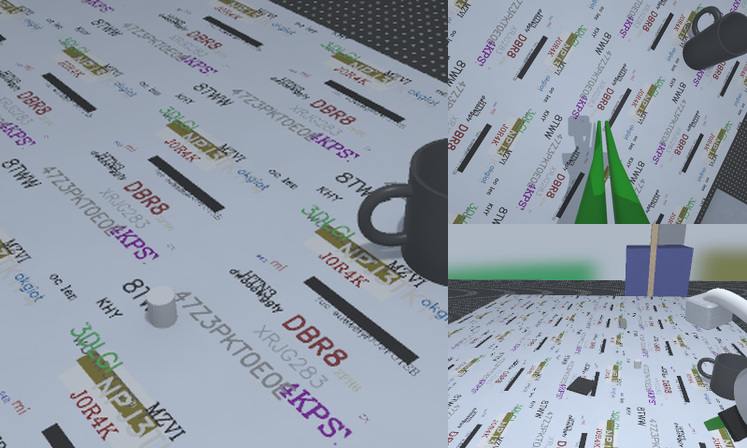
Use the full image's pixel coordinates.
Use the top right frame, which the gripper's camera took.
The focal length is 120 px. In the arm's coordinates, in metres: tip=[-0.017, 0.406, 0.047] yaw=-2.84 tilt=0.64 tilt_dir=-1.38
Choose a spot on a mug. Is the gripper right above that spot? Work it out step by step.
Mug: pixel (709, 42)
Where the gripper would land, going straight down: (592, 118)
Offset right in the picture ≈ 0.218 m
Offset up in the picture ≈ 0.148 m
Picture right, in the arm's axes = (cos(yaw), sin(yaw)) = (cos(-2.84), sin(-2.84)) = (-0.955, -0.297)
Picture up, in the arm's axes = (-sin(yaw), cos(yaw)) = (0.297, -0.955)
Move = offset right * picture right + offset up * picture up = 0.218 * (-0.955, -0.297) + 0.148 * (0.297, -0.955) = (-0.164, -0.206) m
New position = tip + move = (-0.017, 0.406) + (-0.164, -0.206) = (-0.181, 0.200) m
Distance to move = sqrt((-0.164)^2 + (-0.206)^2) = 0.263 m
Lined up (within 0.02 m)? 0.263 >= 0.02, so no
